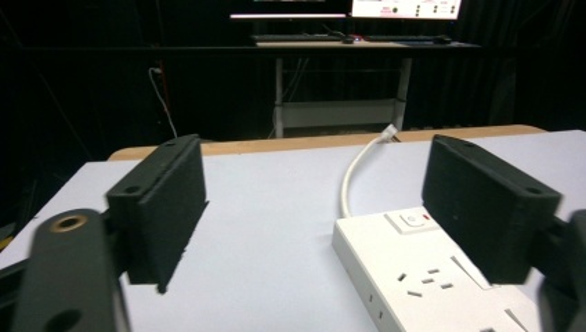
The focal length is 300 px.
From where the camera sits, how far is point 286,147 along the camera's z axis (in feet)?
1.598

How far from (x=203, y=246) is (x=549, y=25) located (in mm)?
1525

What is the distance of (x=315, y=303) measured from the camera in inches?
8.02

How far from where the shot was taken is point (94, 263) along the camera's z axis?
0.055 m

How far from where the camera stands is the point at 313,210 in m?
0.302

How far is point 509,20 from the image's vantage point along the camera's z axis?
6.637 ft

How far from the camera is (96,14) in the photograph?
1.301 m

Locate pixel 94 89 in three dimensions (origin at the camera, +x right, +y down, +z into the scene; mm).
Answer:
(-898, -347, 1355)

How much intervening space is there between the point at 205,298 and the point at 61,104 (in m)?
1.376

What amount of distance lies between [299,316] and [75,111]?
145.2 centimetres

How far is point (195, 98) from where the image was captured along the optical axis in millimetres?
2003

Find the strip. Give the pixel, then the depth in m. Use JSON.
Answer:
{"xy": [427, 275], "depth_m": 0.194}

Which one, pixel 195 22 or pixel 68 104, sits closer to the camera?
pixel 68 104

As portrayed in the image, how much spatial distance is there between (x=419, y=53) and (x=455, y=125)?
4.491 feet

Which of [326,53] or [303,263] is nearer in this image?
[303,263]

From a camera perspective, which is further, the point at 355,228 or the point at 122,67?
the point at 122,67

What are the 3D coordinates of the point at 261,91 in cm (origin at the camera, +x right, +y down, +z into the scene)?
(-19.5, -48.3, 197.4)

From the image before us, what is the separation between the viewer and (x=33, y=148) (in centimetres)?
108.3
